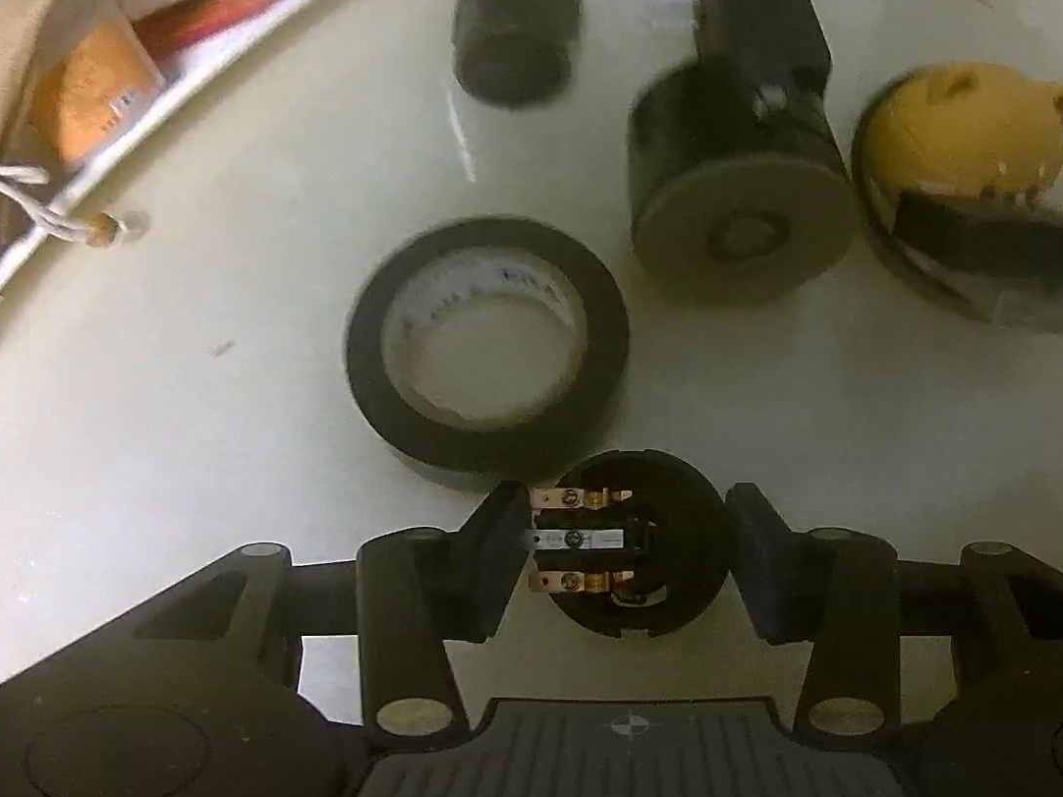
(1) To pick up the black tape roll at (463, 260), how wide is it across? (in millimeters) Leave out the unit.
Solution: 72
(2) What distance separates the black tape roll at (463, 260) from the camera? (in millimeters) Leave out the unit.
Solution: 193
